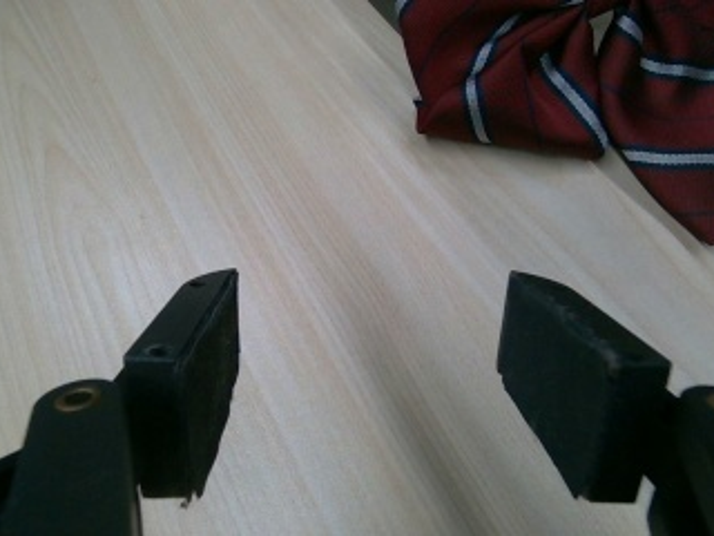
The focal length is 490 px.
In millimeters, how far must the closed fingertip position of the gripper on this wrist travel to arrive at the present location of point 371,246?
72

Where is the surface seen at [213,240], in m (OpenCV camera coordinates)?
(-0.058, -0.011, 0.191)

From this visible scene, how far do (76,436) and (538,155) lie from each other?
0.18 meters

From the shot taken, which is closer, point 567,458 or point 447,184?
point 567,458

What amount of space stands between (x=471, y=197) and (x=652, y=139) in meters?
0.06

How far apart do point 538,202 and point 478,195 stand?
0.84 inches

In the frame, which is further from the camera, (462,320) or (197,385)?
(462,320)

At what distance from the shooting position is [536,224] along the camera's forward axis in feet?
0.59

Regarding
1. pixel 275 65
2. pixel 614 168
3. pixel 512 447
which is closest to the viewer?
pixel 512 447

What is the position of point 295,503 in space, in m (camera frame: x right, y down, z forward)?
(-0.021, 0.078, 0.160)

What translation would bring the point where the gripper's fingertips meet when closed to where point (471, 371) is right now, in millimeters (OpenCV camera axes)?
(38, 29, 54)

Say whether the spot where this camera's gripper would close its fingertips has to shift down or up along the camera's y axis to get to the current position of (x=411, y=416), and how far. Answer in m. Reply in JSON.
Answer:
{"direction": "down", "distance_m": 0.043}

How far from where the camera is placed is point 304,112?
0.20 metres

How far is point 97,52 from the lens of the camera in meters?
0.23

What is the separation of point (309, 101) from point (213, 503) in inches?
6.30

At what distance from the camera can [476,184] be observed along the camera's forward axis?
18.6 cm

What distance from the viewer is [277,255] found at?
187 mm

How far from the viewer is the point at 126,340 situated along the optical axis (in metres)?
0.18

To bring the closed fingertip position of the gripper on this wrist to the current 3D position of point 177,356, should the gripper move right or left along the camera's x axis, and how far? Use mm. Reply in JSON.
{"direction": "left", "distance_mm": 27}

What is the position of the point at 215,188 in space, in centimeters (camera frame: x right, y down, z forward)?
(-5.9, -3.3, 19.8)

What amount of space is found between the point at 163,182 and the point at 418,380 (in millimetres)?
132

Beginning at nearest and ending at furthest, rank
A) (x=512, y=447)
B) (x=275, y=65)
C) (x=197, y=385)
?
(x=197, y=385) → (x=512, y=447) → (x=275, y=65)

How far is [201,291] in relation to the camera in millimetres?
90

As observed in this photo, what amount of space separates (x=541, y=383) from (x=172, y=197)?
16.4 cm

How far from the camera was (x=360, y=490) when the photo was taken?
0.522 feet

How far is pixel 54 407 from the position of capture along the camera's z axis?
63 millimetres

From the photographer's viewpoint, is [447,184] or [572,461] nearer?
[572,461]
